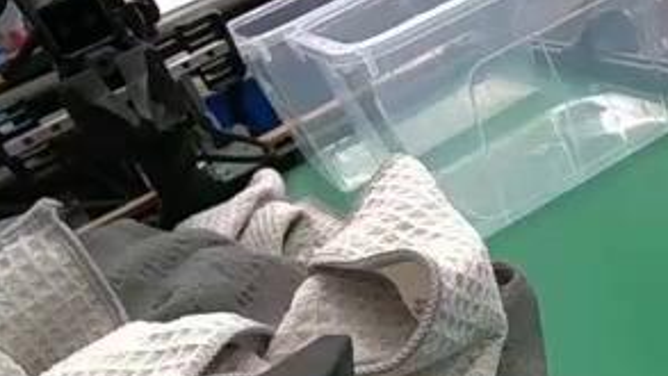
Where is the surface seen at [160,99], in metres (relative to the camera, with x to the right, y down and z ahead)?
(-0.123, -0.064, 0.577)

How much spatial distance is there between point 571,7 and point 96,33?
13.40 inches

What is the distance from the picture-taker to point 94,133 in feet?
1.830

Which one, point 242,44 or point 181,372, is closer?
point 181,372

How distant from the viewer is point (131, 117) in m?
0.536

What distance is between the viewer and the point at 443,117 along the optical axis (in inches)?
17.49

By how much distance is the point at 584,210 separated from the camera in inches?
17.30

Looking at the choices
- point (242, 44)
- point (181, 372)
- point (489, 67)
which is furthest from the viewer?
point (242, 44)

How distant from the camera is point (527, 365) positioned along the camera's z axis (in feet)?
0.967

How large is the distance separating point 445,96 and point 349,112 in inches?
2.34

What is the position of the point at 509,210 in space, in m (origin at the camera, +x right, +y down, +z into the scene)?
(0.115, 0.015, 0.473)

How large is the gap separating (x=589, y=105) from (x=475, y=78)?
3.49 inches

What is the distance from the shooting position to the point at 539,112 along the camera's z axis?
0.464 m

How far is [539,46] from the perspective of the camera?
0.447 metres

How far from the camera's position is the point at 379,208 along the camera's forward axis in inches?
11.40

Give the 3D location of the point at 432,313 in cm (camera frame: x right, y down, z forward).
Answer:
(3.3, 4.2, 24.2)

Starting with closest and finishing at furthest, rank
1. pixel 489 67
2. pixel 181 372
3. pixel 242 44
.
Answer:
1. pixel 181 372
2. pixel 489 67
3. pixel 242 44

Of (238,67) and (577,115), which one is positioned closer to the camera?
(577,115)

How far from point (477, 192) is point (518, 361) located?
189 mm

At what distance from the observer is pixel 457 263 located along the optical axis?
10.08 inches

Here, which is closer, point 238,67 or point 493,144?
point 493,144

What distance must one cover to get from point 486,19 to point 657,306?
0.192m

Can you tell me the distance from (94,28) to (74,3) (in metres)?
0.022
